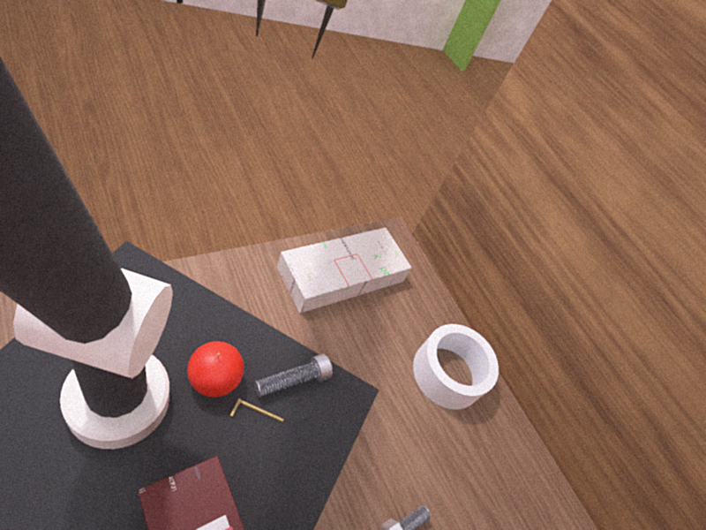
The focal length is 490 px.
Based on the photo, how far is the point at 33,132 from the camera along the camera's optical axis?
18.5cm

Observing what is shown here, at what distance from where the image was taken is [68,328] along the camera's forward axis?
31.5 centimetres

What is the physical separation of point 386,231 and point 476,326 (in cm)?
23.2

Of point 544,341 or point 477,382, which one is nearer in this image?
point 477,382

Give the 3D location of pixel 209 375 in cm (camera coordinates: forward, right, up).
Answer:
(52.7, -15.4, -11.9)

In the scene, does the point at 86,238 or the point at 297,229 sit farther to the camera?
the point at 297,229

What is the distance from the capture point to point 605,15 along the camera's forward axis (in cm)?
53.9

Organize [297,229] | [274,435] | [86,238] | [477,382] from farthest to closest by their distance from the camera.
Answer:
[297,229] > [477,382] > [274,435] > [86,238]

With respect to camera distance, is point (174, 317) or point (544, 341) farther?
point (544, 341)

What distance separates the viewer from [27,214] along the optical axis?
0.196 meters

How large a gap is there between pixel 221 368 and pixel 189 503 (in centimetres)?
14.1

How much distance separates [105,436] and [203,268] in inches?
9.79

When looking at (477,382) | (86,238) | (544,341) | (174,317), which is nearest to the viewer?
(86,238)

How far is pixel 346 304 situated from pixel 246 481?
268 millimetres

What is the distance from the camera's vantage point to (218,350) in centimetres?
54.3

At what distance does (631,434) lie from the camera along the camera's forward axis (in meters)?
0.615

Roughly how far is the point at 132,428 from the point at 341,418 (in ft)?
0.762

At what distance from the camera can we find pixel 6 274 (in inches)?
8.90

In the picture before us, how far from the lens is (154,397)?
0.514 m

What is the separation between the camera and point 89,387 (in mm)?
434

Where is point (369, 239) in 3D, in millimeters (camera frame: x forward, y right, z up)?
(732, 24, 38)

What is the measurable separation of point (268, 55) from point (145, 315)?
259.8cm

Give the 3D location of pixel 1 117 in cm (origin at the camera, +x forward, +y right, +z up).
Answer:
(16.0, -11.5, 4.8)
